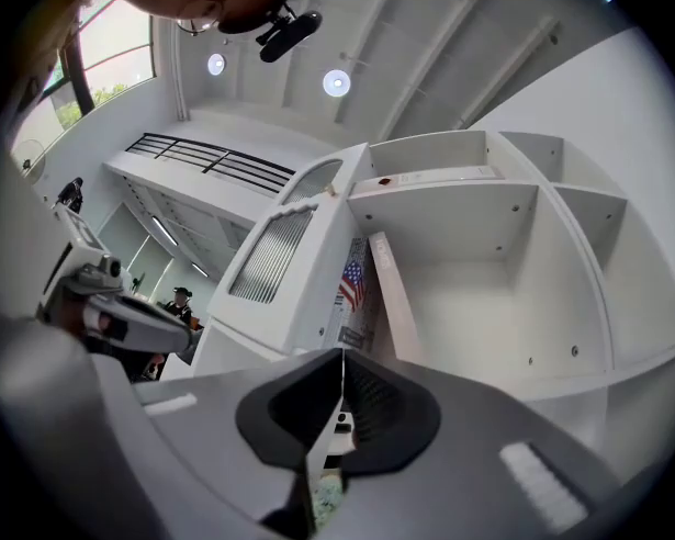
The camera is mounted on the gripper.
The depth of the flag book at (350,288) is 12.0 inches.
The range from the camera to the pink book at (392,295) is 10.2 inches.
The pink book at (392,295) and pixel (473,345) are 9.7 inches apart.
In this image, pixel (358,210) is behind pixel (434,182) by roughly 3.9 inches.
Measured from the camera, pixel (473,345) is 11.2 inches away.
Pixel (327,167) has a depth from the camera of 19.8 inches.
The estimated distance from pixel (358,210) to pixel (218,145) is 158.5 inches.
